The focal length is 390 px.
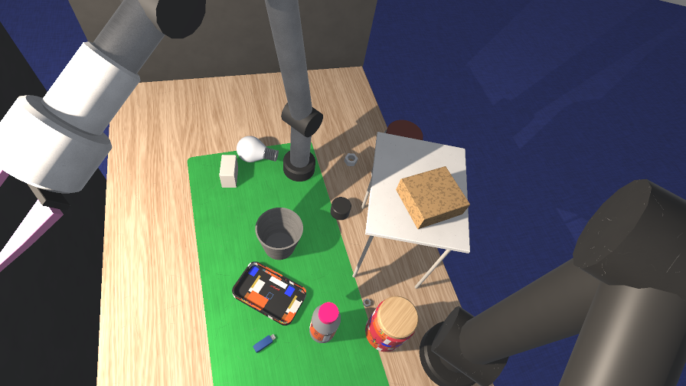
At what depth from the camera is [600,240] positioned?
294 millimetres

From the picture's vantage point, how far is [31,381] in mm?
669

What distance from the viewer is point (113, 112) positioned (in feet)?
1.166

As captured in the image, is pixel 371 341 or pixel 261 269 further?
pixel 261 269

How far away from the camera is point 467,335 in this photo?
0.547m

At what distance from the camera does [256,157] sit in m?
0.817

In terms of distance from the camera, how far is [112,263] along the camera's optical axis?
693 mm

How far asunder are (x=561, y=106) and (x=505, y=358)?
193.7 cm

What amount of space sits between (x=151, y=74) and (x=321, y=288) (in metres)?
0.660

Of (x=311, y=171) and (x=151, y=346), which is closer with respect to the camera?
(x=151, y=346)

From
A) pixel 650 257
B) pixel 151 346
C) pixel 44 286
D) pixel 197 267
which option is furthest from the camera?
pixel 44 286

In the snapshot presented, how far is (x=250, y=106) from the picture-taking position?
3.061 ft

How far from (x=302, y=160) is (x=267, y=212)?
0.146 meters

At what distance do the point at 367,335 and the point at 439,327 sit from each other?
0.410 feet

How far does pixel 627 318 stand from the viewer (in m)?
0.272

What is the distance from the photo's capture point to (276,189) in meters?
0.819

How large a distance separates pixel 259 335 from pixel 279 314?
0.046m

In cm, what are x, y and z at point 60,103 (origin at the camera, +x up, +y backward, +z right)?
(7.5, -32.7, -23.7)

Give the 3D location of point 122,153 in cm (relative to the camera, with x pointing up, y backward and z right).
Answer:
(8.2, -81.7, -46.2)

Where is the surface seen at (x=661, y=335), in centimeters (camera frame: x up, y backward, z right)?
(-9.5, -26.1, 21.3)

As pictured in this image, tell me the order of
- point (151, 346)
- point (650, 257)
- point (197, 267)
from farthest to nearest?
point (197, 267) > point (151, 346) > point (650, 257)

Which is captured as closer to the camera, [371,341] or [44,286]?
[371,341]

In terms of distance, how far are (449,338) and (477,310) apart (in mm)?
938
